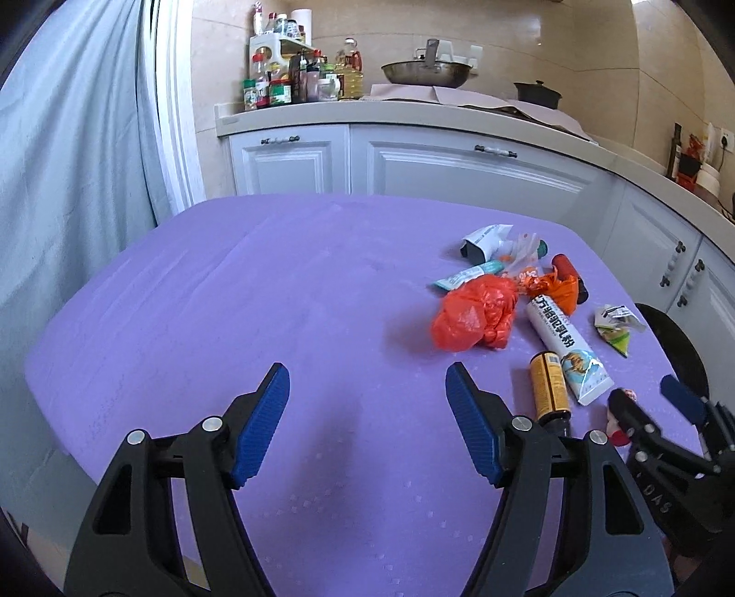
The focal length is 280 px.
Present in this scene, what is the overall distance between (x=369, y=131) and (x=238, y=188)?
1.492ft

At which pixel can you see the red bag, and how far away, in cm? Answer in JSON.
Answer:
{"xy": [476, 317], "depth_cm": 17.2}

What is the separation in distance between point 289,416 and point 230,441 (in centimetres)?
9.9

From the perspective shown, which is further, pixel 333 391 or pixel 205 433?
pixel 333 391

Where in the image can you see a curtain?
[69, 160]

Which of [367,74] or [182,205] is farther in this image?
[367,74]

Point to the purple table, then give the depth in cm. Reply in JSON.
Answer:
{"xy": [230, 298], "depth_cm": 24.9}

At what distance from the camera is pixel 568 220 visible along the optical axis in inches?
26.92

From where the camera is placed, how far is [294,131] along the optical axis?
0.666 m

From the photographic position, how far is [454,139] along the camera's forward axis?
24.63 inches

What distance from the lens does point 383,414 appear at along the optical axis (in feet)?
0.537

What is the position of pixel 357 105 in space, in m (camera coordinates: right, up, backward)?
(-0.029, 0.484, -0.599)

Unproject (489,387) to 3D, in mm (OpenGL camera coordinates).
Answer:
(83, -62, -176)

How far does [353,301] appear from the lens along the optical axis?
0.818 ft

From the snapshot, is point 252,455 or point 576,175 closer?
point 252,455

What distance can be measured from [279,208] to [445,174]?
47.4 centimetres

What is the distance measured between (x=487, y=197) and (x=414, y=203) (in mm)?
383

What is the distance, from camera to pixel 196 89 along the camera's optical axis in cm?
52.1

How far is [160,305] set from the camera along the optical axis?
0.237 meters

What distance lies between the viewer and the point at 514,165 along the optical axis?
63.4 centimetres
